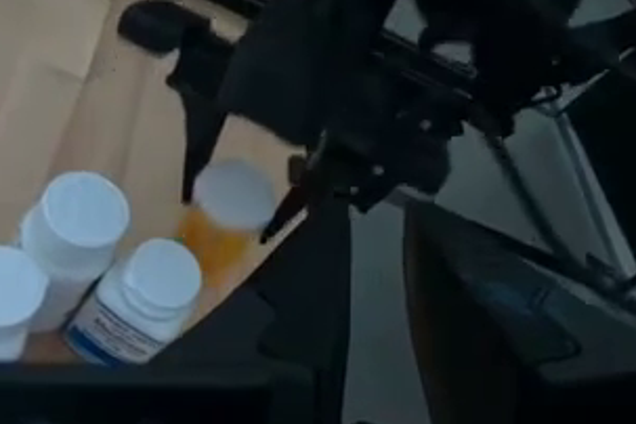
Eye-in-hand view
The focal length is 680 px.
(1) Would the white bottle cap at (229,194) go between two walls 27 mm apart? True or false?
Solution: False.
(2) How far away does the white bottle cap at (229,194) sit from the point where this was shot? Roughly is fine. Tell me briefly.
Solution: 380 mm, roughly.
